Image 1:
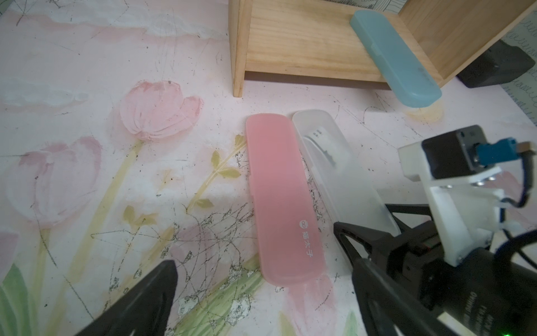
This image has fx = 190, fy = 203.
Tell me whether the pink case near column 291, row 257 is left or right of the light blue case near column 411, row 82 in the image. left
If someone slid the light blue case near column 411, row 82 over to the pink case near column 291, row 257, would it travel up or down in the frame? down
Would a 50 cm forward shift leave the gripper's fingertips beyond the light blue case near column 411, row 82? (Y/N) Y
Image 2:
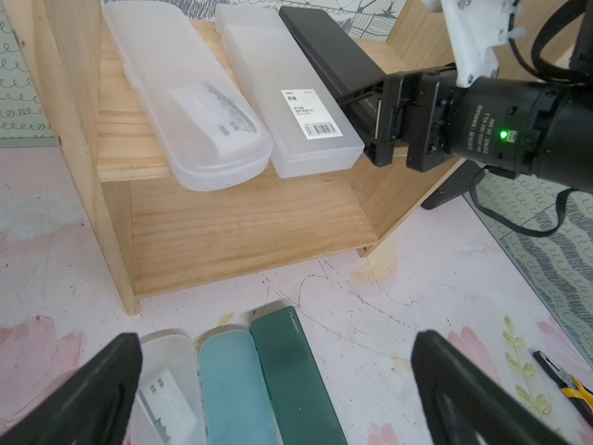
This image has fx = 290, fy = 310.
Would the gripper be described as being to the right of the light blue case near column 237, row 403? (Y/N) Y
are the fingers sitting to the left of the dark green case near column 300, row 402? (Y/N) Y
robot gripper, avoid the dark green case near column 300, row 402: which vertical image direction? up
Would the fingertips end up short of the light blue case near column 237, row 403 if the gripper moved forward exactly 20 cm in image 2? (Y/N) N
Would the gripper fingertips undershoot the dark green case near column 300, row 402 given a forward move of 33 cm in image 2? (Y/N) N
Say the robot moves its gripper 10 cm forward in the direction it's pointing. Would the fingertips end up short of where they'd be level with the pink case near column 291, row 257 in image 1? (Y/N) N
